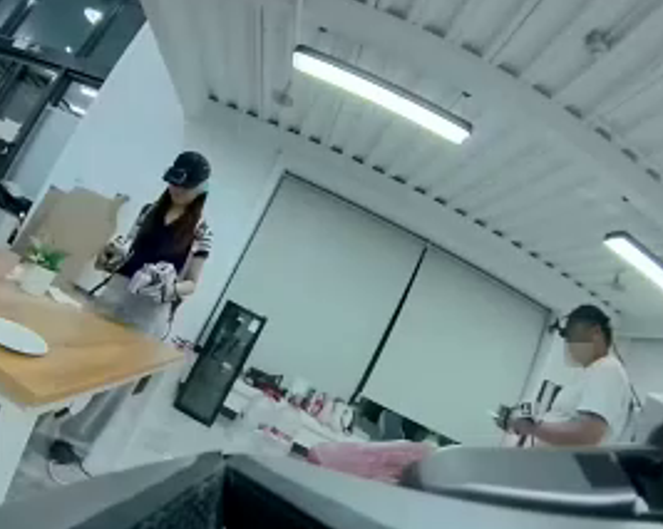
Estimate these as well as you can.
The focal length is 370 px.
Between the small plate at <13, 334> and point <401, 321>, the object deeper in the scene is point <401, 321>.
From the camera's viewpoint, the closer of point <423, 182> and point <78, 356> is point <78, 356>.
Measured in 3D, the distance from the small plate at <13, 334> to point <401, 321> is 4.00 meters.
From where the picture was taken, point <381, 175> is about 4.24 meters away.
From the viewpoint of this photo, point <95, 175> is 3.62 meters away.
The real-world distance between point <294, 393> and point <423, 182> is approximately 2.59 meters.
